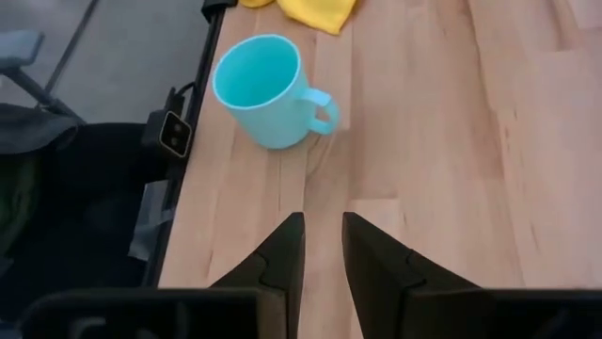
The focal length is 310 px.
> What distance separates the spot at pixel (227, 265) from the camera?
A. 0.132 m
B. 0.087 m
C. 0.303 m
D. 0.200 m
C.
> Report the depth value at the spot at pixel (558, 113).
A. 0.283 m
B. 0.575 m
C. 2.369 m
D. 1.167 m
A.
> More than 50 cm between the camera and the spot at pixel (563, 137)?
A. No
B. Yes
A.
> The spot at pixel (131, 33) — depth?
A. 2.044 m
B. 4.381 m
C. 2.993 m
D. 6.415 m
A.
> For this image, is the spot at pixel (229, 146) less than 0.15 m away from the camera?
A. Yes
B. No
B.
